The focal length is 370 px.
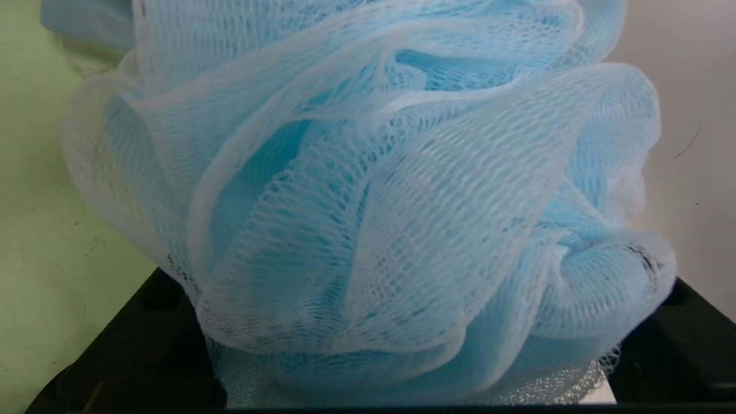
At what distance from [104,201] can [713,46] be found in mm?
243

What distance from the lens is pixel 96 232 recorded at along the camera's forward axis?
141mm

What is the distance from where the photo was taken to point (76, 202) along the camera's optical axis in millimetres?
140

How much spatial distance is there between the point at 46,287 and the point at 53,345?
22 millimetres

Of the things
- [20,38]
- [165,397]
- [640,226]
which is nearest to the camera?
[165,397]

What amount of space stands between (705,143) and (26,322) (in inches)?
11.58

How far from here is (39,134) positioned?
0.138 meters

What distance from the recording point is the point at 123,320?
7.0 cm

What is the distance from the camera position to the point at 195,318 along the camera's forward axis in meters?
0.072

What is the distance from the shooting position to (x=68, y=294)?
13.9 cm

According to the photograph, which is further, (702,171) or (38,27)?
(702,171)

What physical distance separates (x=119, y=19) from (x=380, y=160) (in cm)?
12.8

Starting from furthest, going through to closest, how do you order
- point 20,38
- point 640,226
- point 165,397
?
1. point 640,226
2. point 20,38
3. point 165,397

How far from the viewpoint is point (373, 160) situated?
6.1cm

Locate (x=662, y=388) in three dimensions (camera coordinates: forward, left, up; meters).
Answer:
(0.069, -0.056, -0.035)

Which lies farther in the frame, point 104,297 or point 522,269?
point 104,297

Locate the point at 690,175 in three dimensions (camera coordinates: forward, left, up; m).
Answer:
(0.168, -0.150, 0.013)

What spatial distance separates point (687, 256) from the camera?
16.9cm

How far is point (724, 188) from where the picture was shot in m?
0.170

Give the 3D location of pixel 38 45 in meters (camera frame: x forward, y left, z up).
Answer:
(0.138, 0.122, 0.059)

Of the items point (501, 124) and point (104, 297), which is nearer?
point (501, 124)

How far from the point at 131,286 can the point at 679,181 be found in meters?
0.239

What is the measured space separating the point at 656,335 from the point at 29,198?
19.6 centimetres
